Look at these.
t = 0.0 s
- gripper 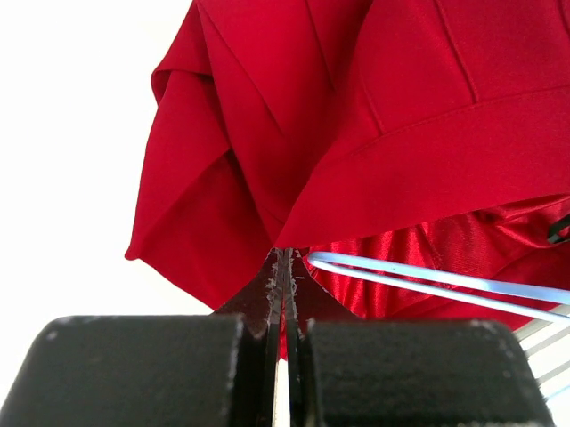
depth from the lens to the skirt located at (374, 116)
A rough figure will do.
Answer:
~162 mm
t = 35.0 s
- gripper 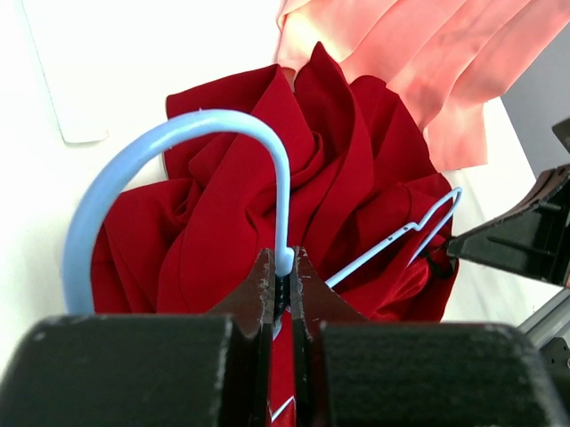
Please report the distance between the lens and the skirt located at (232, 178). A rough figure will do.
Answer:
~245 mm
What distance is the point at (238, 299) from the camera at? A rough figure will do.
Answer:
~91 mm
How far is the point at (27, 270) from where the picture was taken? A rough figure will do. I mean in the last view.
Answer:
~226 mm
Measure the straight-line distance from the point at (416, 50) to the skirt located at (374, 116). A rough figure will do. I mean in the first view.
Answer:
~33 mm
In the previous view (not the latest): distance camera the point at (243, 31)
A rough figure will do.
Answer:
~198 mm
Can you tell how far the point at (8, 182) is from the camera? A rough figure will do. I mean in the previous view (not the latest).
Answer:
~229 mm
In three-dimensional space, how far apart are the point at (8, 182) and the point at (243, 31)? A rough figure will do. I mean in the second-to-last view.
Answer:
~184 mm
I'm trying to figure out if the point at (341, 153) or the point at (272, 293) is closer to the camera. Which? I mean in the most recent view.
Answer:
The point at (272, 293)
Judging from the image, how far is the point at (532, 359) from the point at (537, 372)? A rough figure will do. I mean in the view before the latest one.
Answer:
~13 mm
